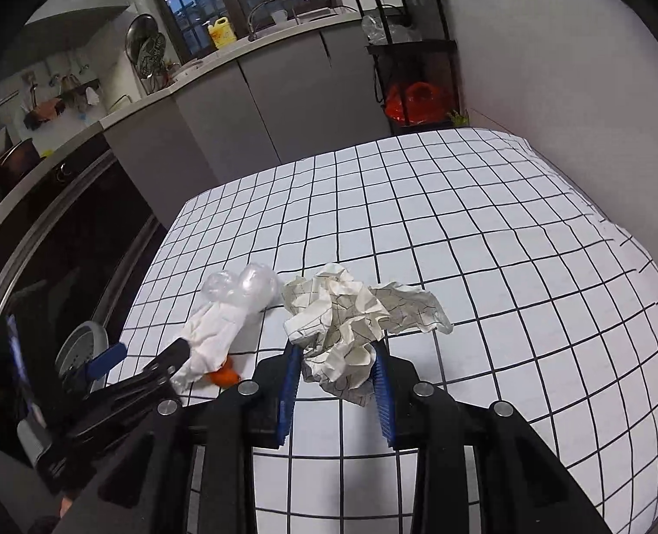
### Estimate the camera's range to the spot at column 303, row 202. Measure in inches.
15.0

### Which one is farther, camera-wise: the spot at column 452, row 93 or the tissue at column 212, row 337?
spot at column 452, row 93

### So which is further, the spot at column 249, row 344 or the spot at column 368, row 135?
spot at column 368, row 135

